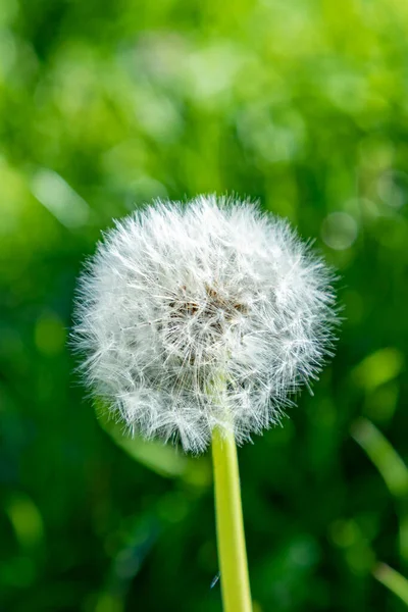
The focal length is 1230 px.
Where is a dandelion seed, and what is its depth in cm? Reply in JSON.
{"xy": [202, 320], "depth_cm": 21.3}
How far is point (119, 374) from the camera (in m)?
0.223
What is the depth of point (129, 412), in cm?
21.6
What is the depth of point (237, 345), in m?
0.209
